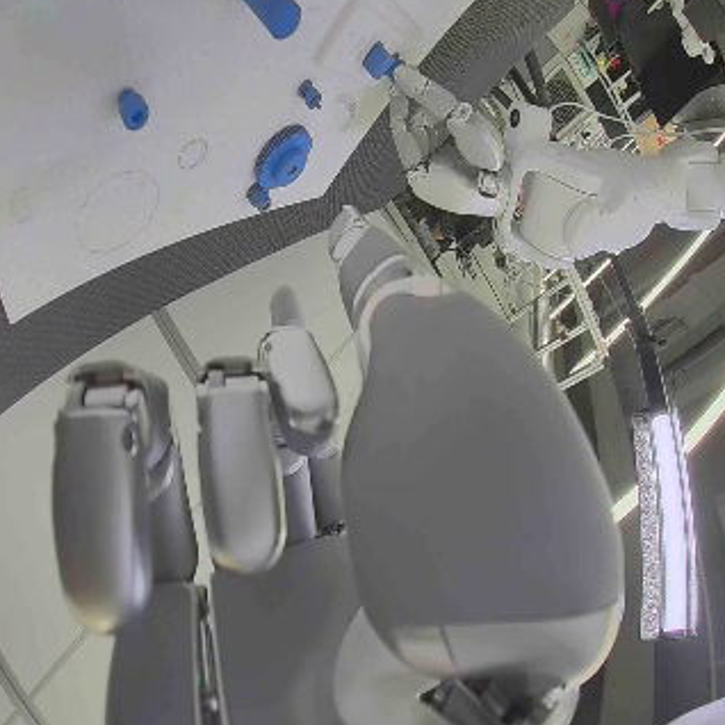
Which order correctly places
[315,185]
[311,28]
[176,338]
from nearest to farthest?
[311,28] < [315,185] < [176,338]

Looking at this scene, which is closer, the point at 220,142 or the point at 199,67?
the point at 199,67

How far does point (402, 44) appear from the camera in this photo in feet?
0.759

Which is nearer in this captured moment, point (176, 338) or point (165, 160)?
point (165, 160)

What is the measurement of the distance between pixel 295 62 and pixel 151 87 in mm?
109

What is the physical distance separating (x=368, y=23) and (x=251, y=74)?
0.323 feet

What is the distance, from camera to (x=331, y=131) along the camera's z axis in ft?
0.982

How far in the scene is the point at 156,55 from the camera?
0.336 feet

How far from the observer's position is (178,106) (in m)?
0.141

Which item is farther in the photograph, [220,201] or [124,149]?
[220,201]

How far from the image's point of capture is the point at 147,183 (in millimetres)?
168

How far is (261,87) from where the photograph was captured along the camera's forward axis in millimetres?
180

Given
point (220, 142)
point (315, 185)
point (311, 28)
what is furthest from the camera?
point (315, 185)

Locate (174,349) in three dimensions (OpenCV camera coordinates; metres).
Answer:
(-0.661, -0.032, 0.966)

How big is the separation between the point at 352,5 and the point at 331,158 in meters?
0.193

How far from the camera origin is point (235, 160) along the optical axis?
22.8cm

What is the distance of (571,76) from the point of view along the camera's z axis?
192.7 centimetres

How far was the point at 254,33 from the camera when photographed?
0.136 metres

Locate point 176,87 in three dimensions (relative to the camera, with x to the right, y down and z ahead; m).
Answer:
(-0.107, -0.125, 0.129)

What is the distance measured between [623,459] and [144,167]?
10.124ft

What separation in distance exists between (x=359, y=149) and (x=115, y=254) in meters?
0.325

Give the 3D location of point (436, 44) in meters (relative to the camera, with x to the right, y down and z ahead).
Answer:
(0.085, -0.294, 0.275)
